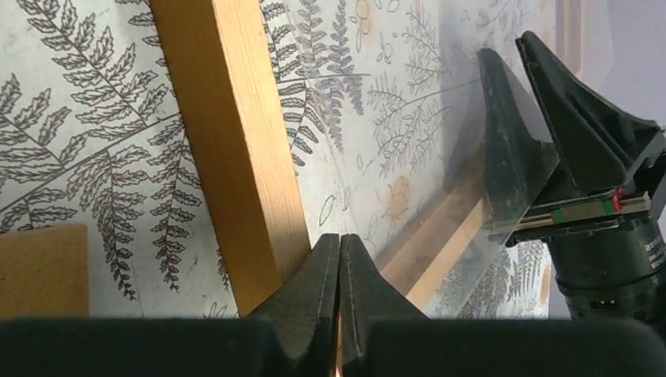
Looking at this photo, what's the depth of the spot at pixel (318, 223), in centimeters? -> Maybe 18.0 cm.
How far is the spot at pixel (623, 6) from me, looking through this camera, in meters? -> Somewhere near 0.502 m.
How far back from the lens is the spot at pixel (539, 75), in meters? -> The spot at pixel (539, 75) sits about 0.227 m away.
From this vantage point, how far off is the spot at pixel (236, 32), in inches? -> The spot at pixel (236, 32) sits about 4.3 in away.
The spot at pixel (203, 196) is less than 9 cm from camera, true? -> no
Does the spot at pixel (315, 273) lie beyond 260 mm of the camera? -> no
